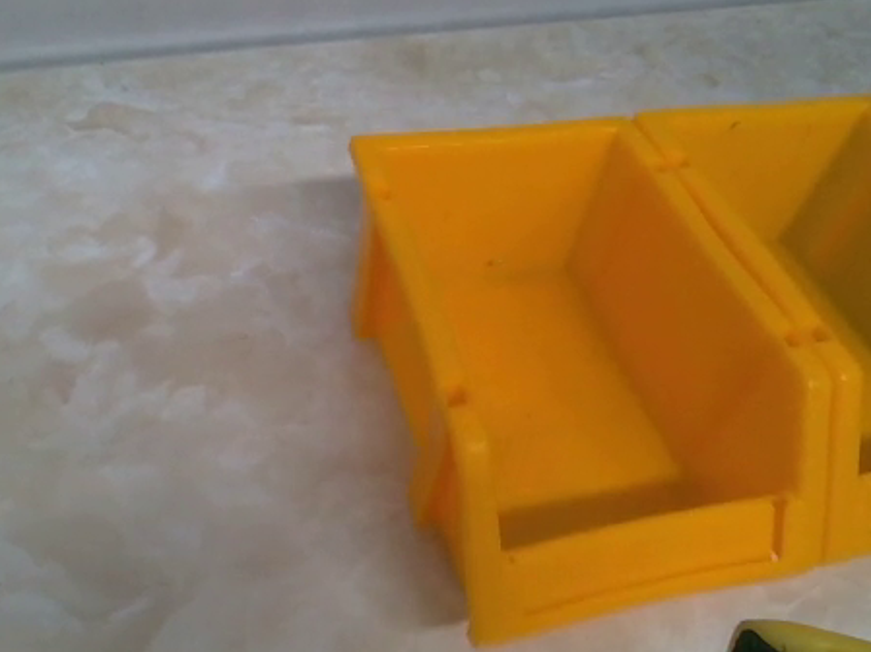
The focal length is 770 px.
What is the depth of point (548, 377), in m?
0.317
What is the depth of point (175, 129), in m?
0.415
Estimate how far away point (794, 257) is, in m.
0.363
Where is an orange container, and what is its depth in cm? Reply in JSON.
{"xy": [619, 408], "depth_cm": 30.9}
